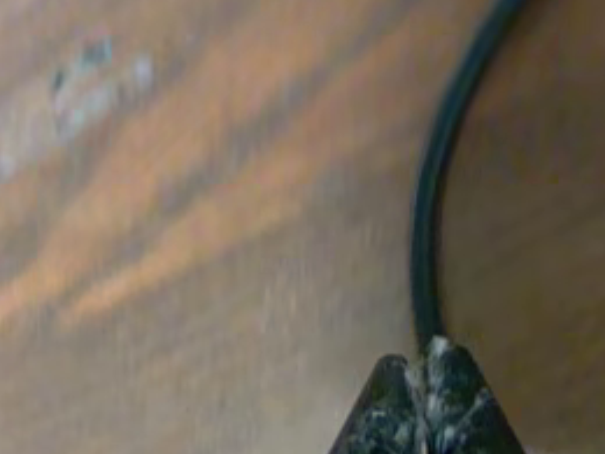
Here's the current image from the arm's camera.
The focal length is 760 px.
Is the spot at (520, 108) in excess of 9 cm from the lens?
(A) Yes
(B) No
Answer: A
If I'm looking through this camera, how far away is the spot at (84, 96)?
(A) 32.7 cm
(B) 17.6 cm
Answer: B
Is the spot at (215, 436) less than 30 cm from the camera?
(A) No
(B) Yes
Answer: B
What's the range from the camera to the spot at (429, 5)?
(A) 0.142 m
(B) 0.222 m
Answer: A
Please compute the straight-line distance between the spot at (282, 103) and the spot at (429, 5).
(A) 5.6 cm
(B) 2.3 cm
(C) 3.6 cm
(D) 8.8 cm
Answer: C
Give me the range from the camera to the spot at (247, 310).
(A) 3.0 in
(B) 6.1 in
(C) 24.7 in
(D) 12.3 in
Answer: B
